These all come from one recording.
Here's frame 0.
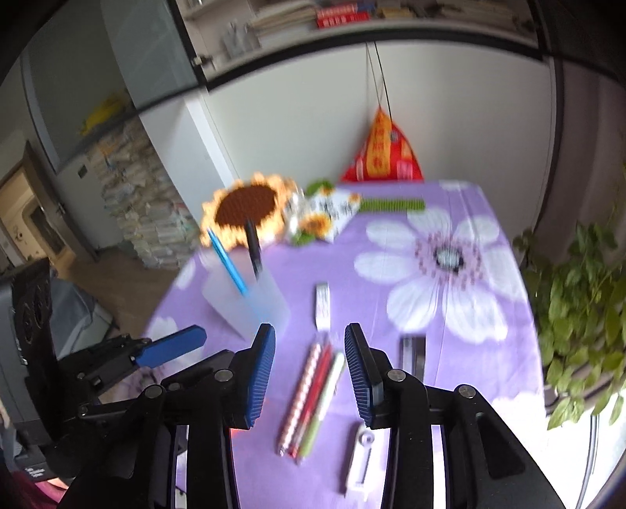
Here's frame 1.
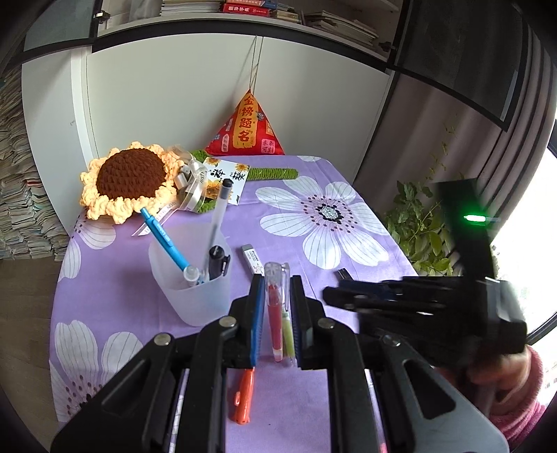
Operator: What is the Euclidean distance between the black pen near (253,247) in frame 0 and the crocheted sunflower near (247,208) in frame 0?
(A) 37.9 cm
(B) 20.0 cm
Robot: B
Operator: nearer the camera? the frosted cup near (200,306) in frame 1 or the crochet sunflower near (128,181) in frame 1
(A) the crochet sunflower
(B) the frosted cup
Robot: B
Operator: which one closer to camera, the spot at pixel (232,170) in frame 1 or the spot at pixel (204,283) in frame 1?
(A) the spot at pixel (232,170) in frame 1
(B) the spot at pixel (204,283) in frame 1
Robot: B
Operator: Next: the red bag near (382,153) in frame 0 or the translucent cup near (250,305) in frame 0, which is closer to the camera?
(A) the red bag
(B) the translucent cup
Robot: B
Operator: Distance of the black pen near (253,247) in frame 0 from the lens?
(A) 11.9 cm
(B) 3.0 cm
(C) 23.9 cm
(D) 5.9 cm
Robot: C
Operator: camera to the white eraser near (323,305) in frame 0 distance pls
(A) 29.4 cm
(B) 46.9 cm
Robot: A
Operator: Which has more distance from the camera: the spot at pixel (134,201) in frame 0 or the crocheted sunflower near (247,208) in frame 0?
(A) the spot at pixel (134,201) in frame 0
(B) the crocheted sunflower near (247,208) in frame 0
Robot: A
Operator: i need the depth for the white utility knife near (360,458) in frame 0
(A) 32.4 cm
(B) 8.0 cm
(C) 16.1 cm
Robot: C
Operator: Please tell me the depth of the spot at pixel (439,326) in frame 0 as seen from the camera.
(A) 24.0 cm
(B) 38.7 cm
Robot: A
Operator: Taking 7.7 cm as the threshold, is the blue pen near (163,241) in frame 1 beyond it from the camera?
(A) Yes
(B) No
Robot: A
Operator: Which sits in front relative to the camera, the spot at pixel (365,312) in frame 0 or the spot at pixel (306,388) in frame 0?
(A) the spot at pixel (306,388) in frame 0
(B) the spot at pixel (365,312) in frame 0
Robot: A
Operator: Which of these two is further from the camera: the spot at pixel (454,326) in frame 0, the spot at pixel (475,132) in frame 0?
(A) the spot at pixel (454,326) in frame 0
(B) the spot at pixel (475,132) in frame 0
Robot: B
